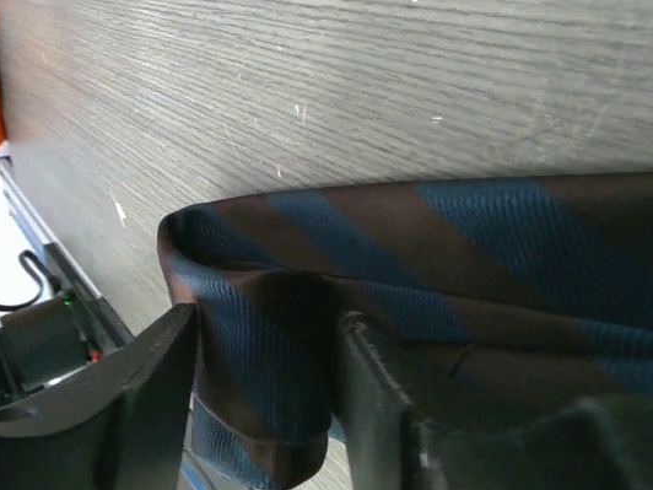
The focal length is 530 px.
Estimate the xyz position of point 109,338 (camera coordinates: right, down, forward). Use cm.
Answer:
(-15.7, 6.7, 37.0)

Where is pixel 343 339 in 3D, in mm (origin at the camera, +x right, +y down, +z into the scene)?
(4, 22, 126)

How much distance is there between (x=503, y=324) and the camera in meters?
0.104

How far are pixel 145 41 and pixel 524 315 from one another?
0.175 m

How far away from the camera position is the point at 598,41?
8.5 centimetres

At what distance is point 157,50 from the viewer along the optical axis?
0.651ft

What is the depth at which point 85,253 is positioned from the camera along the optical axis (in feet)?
1.282

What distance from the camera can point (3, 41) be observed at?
0.394 m

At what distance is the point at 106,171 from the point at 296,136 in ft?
0.608

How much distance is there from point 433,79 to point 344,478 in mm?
138

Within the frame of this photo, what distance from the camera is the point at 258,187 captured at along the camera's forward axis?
0.562ft

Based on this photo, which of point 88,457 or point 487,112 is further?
point 487,112

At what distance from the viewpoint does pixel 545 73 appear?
3.62 inches

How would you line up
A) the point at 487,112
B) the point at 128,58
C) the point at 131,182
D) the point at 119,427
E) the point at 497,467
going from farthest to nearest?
1. the point at 131,182
2. the point at 128,58
3. the point at 487,112
4. the point at 119,427
5. the point at 497,467

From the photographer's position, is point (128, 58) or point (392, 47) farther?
point (128, 58)

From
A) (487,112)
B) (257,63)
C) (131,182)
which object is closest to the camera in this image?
(487,112)

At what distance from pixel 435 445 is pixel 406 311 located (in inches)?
2.31

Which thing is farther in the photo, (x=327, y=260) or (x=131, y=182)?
(x=131, y=182)

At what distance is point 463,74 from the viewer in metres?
0.104

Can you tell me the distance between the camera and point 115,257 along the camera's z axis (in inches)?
12.79

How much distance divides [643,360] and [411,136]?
0.060m

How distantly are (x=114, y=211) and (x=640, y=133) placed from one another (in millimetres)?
275

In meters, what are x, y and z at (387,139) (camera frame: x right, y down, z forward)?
(0.014, -0.024, 0.123)
